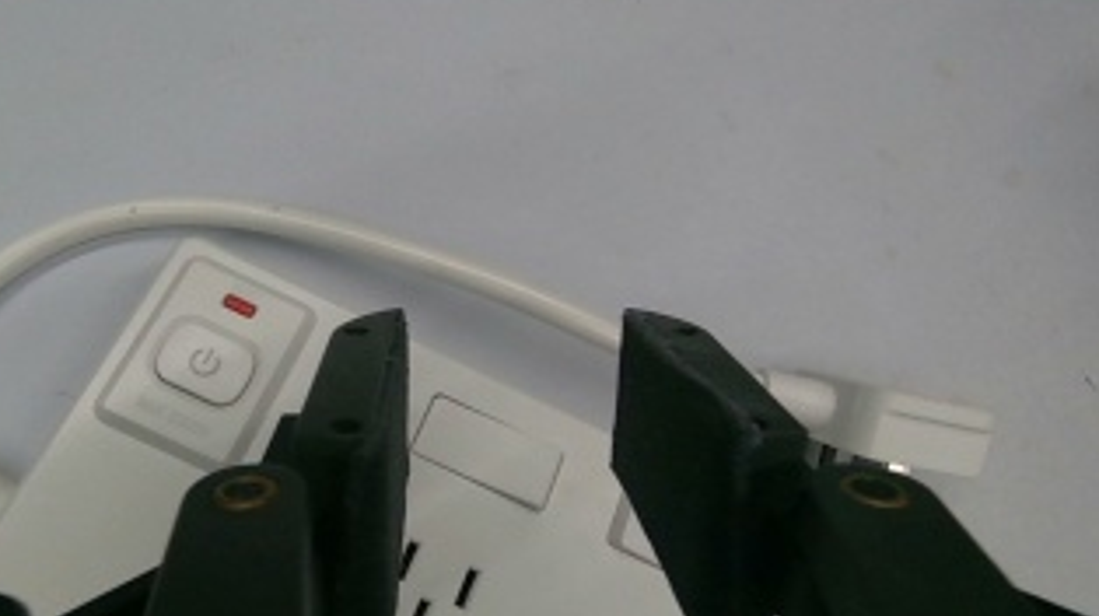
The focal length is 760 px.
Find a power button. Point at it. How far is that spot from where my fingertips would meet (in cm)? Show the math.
Where the fingertips would meet: at (527, 418), depth ≈ 11.4 cm
Power button: at (208, 362), depth ≈ 14.8 cm
Forward = object depth − fingertip depth = 14.8 − 11.4 = 3.4 cm
Right of the fingertips ≈ -5.9 cm
Down from the fingertips ≈ -0.9 cm
Distance = √(forward² + right² + down²) = √(3.4² + (-5.9)² + (-0.9)²) = 6.9 cm
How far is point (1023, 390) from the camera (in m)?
0.22
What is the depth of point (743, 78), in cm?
23.3
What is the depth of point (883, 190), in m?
0.23
